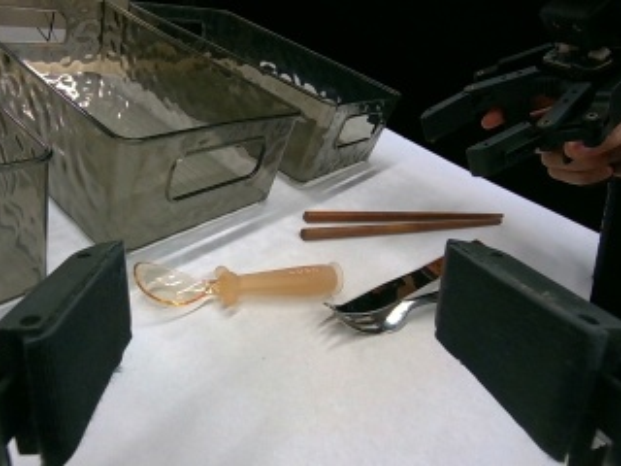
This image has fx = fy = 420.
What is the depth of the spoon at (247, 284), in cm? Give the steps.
Actual span ≈ 12.5 cm
Endpoints: (138, 284), (342, 284)
Apparent span = 342 - 138 = 204 px
Depth = focal length * actual span / apparent span = 420 * 12.5 / 204 = 25.7 cm
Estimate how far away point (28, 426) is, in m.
0.068
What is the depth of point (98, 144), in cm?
20.9
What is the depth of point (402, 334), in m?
0.261
